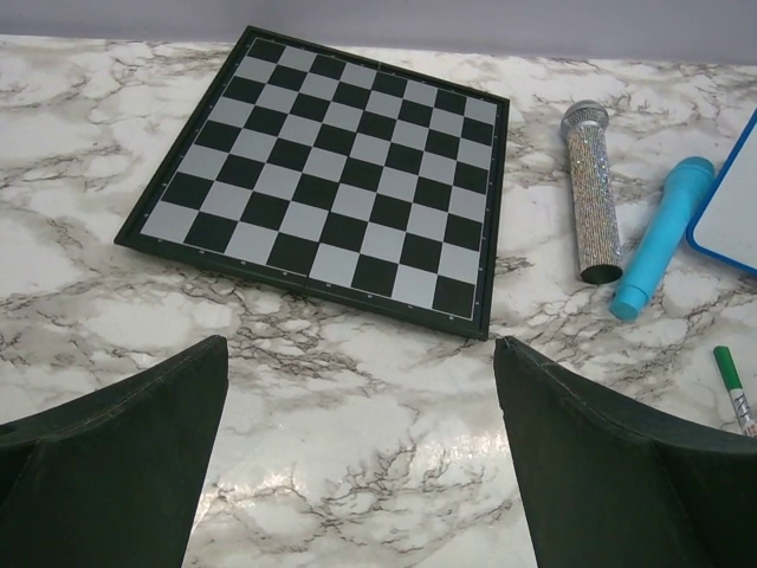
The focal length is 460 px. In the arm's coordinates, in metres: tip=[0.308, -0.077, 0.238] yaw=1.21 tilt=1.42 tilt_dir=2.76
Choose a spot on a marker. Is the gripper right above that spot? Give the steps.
Marker: at (722, 352)
Spot straight below the gripper: (325, 472)
Offset right in the picture ≈ 0.370 m
Offset up in the picture ≈ 0.115 m
Picture right, in the arm's axes = (cos(yaw), sin(yaw)) = (cos(1.21), sin(1.21)) = (0.353, 0.936)
Picture up, in the arm's axes = (-sin(yaw), cos(yaw)) = (-0.936, 0.353)
Move = offset right * picture right + offset up * picture up = 0.370 * (0.353, 0.936) + 0.115 * (-0.936, 0.353) = (0.023, 0.387) m
Target = tip + move = (0.308, -0.077) + (0.023, 0.387) = (0.331, 0.310) m
Distance to move = sqrt(0.023^2 + 0.387^2) = 0.388 m
Lined up (within 0.02 m)? 0.388 >= 0.02, so no
